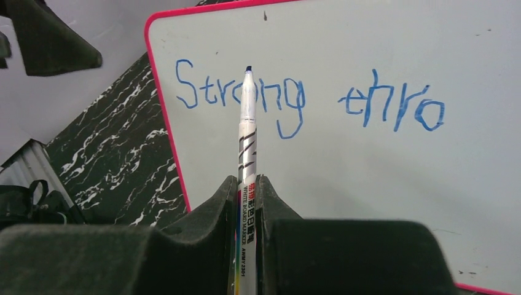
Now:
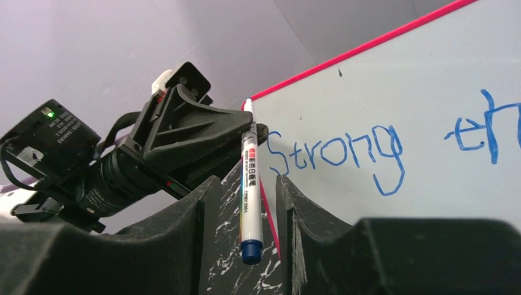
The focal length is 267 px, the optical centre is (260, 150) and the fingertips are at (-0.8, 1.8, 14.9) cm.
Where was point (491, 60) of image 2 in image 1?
[386, 47]
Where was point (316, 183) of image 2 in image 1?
[224, 119]
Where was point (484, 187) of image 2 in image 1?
[353, 142]
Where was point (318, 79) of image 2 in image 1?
[241, 16]
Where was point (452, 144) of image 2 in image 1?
[342, 107]
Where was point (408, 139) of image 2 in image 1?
[311, 96]
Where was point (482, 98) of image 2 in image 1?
[371, 75]
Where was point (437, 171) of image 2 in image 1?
[326, 126]
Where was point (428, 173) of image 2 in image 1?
[319, 125]
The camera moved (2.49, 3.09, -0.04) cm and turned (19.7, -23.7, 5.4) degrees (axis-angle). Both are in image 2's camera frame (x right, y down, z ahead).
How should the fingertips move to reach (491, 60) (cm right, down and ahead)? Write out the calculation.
Same point in image 1: (386, 47)
Lens distortion: small
With the camera's turn undone = (386, 47) rotated by (-19.7, 23.7, -5.4) degrees = (533, 108)
Disparity in y = 108 - 60 = 48 px
Pixels from centre = 108 - 150 = -42 px
Depth = (focal length * move down - pixels from centre * move ahead) / disparity = (267 * 3.09 - (-42) * (-0.04)) / 48 = (825.03 - 1.68) / 48 = 823.35 / 48 = 17.2 cm
Right of the camera ~ 15.1 cm
Down from the camera ~ -5.9 cm
From the fingertips = (right, down, depth) - fingertips = (15.1, -5.9, 17.2) - (-0.8, 1.8, 14.9) = (15.9, -7.7, 2.3) cm
Between the fingers? no
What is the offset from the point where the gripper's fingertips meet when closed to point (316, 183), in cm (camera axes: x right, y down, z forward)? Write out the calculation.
Same point in image 1: (224, 119)
Lens distortion: small
With the camera's turn undone = (224, 119) rotated by (-19.7, 23.7, -5.4) degrees = (340, 212)
Disparity in y = 212 - 183 = 29 px
Pixels from centre = 212 - 150 = 62 px
Depth = (focal length * move down - pixels from centre * move ahead) / disparity = (267 * 3.09 - 62 * (-0.04)) / 29 = (825.03 - (-2.48)) / 29 = 827.51 / 29 = 28.5 cm
Right of the camera = (x - centre x) * depth / focal length = (316 - 260) * 28.5 / 267 = 6.0 cm
Down from the camera = (y - centre y) * depth / focal length = (183 - 150) * 28.5 / 267 = 3.5 cm
From the fingertips = (right, down, depth) - fingertips = (6.0, 3.5, 28.5) - (-0.8, 1.8, 14.9) = (6.8, 1.7, 13.6) cm
Between the fingers? no
